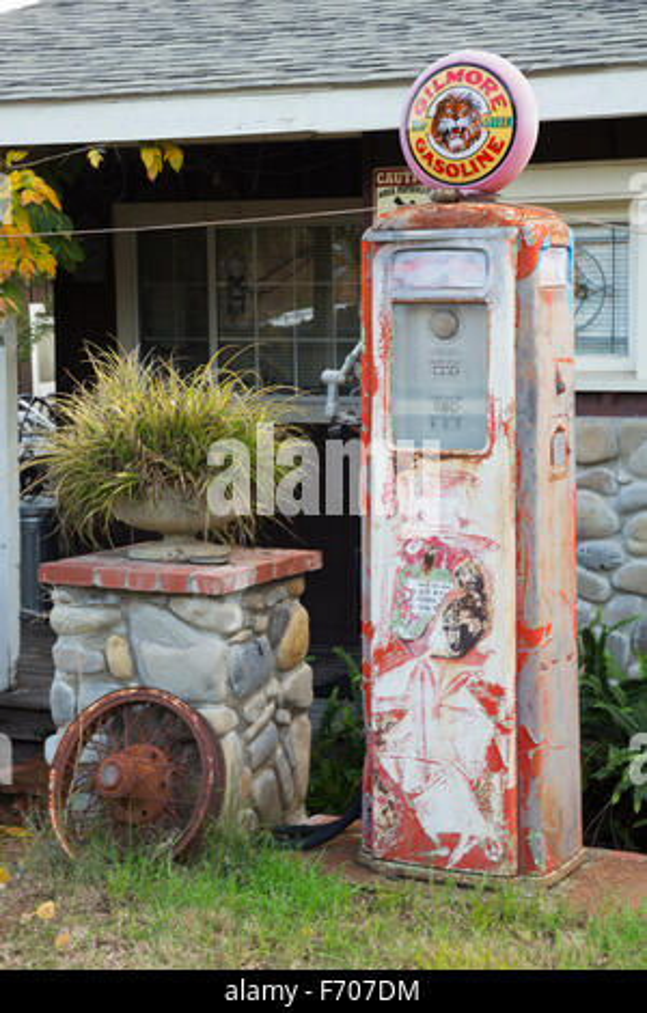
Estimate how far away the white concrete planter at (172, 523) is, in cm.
508.6
